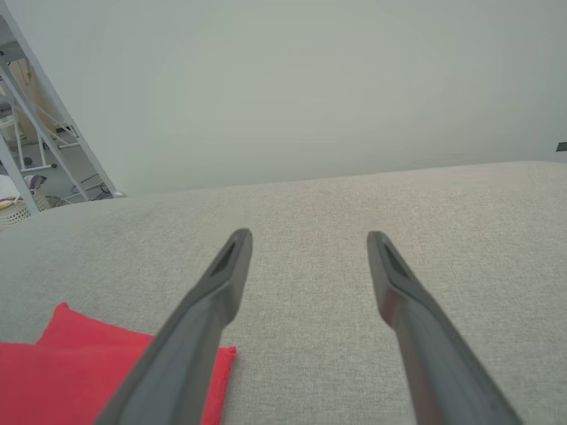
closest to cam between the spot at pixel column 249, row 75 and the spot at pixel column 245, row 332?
The spot at pixel column 245, row 332
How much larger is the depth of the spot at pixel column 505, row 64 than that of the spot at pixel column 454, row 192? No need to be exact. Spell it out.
One hundred sixteen millimetres
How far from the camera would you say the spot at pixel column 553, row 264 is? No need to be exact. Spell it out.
Two hundred fifty-four millimetres
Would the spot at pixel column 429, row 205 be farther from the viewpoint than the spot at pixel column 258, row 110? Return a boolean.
False
